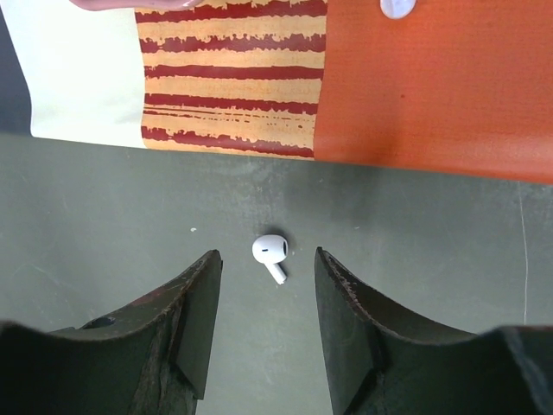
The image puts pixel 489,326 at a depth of 6.3 inches.
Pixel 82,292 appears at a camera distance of 11.2 inches.
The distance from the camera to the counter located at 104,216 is 9.1 inches.
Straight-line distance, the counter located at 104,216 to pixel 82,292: 3.8 inches.
